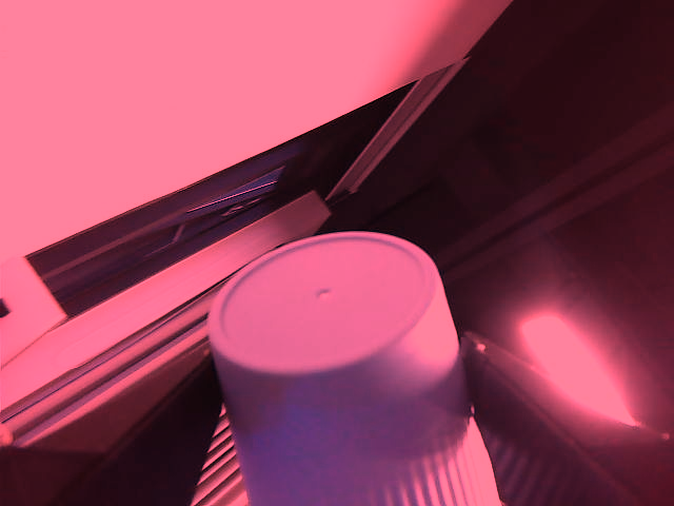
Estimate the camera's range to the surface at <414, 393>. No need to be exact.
About 4 in

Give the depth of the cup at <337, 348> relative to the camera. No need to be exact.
About 4 in

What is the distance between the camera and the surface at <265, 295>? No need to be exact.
About 4 in

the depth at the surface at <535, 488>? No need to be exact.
About 4 in

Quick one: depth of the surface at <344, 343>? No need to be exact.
About 4 in

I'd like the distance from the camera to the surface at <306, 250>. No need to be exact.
About 5 in

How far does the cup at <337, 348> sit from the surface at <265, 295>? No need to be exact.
About 1 in

